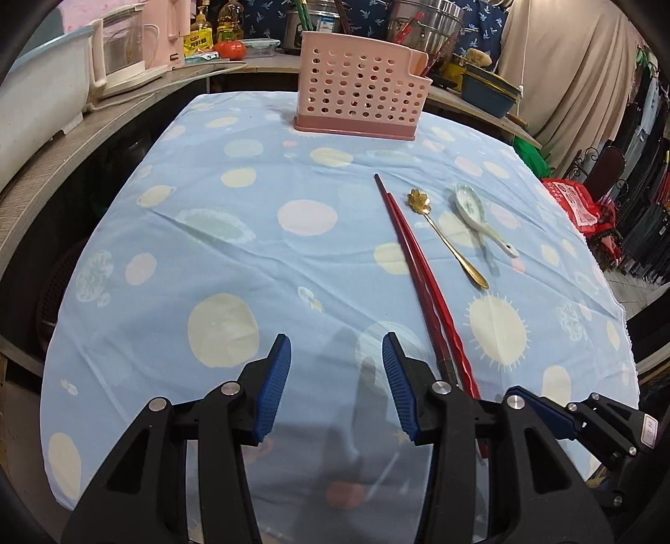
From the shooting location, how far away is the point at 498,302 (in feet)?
0.61

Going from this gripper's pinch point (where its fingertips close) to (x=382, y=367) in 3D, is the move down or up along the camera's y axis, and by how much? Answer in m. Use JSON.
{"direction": "down", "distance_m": 0.021}

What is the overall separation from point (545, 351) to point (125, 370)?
31.6 centimetres

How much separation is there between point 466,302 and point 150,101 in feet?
1.62

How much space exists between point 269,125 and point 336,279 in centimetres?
27.1

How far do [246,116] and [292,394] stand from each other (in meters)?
0.39

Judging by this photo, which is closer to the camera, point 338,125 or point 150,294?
point 150,294

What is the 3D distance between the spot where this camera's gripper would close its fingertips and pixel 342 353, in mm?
20

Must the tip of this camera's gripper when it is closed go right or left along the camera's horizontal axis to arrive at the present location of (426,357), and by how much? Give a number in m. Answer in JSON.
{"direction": "right", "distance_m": 0.058}

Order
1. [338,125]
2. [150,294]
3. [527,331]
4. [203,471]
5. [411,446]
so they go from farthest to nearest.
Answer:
[338,125], [527,331], [150,294], [411,446], [203,471]

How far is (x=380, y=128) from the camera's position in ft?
1.08

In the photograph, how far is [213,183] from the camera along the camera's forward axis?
219 mm

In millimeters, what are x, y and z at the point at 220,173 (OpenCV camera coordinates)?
(-117, -101, 231)

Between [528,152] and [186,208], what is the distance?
3.823 ft

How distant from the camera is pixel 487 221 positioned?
0.25 m

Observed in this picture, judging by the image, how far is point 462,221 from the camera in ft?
0.79

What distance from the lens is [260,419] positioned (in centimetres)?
6.7

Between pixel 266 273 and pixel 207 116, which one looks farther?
pixel 207 116

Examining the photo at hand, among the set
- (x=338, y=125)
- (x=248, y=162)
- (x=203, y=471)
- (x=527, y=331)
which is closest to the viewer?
(x=203, y=471)

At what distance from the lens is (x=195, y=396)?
0.376 feet

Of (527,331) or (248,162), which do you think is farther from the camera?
(248,162)

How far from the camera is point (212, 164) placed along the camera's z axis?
0.24m

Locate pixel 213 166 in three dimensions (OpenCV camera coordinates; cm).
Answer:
(-13.1, -11.2, 23.8)

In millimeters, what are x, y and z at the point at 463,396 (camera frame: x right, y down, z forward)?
(42, 41, 70)

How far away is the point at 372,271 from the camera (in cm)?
18.4

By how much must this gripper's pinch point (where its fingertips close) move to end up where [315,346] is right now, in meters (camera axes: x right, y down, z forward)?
(-0.011, 0.008, 0.014)

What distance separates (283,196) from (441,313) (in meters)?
0.16
